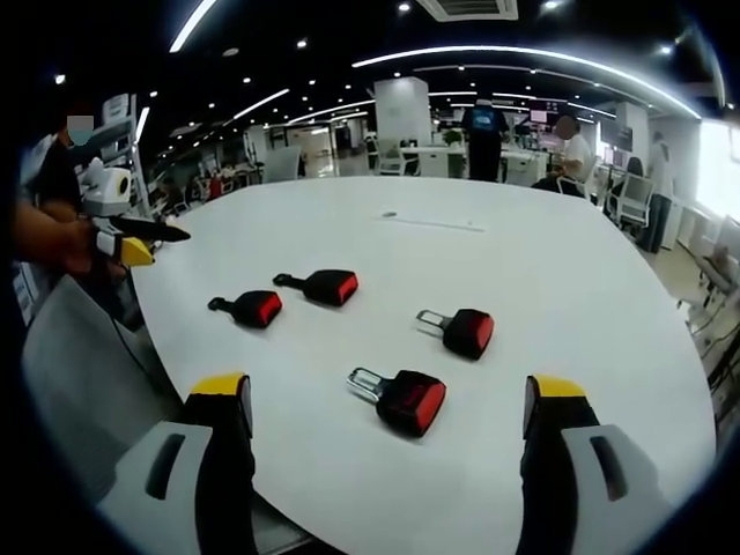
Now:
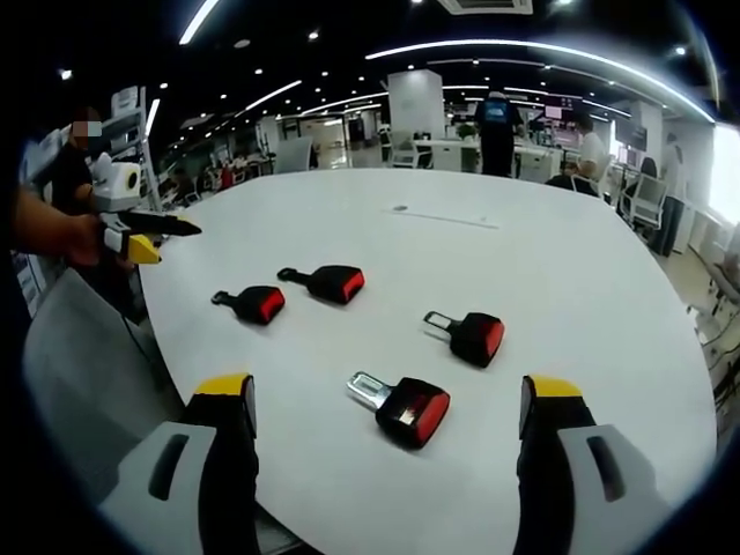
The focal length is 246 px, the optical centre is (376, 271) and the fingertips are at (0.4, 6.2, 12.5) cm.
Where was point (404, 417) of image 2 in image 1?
[404, 407]
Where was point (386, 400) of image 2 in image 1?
[385, 392]
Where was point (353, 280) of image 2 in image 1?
[347, 283]
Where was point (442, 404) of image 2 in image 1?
[439, 393]
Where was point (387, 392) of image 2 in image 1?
[386, 385]
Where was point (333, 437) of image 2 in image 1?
[335, 431]
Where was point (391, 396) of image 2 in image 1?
[389, 388]
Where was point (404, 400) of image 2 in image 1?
[402, 391]
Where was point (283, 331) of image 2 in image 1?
[281, 333]
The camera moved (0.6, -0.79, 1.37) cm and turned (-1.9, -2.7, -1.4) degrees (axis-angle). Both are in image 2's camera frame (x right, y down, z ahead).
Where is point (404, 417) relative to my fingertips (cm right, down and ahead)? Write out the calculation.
Match in image 1: (404, 407)
Lens distortion: too large to triangulate
Estimated depth ~ 16.1 cm
Right of the camera ~ 2.1 cm
Down from the camera ~ 11.0 cm
Offset = (right, down, depth) - fingertips = (2.1, 11.0, 16.1) - (0.4, 6.2, 12.5) = (1.7, 4.8, 3.6) cm
Between the fingers? no
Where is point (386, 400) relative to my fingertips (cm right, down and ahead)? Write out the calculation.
Match in image 1: (385, 392)
Lens distortion: too large to triangulate
Estimated depth ~ 18.1 cm
Right of the camera ~ 0.8 cm
Down from the camera ~ 10.5 cm
Offset = (right, down, depth) - fingertips = (0.8, 10.5, 18.1) - (0.4, 6.2, 12.5) = (0.4, 4.3, 5.6) cm
Between the fingers? no
